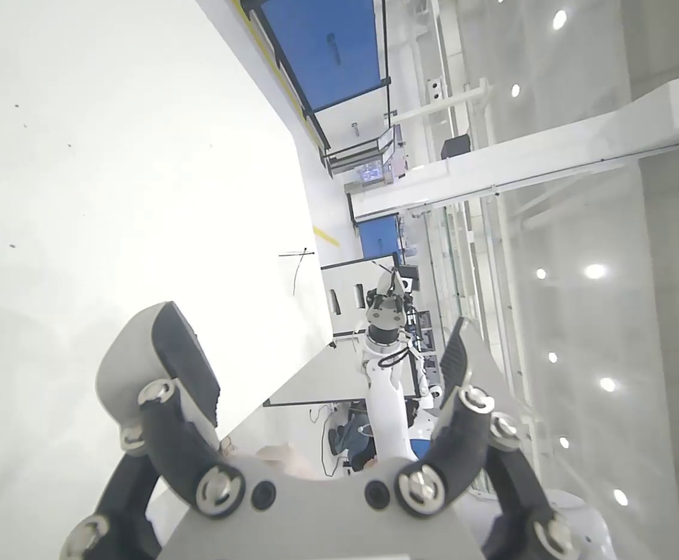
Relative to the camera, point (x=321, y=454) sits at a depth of 6.8 ft.
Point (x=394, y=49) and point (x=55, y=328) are 16.6 ft apart.
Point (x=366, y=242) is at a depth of 14.3 ft.
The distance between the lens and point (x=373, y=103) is 10.9 ft.
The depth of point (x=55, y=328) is 0.5 ft.
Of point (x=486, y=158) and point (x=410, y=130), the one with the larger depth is point (x=410, y=130).
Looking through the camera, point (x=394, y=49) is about 13.1 ft away.
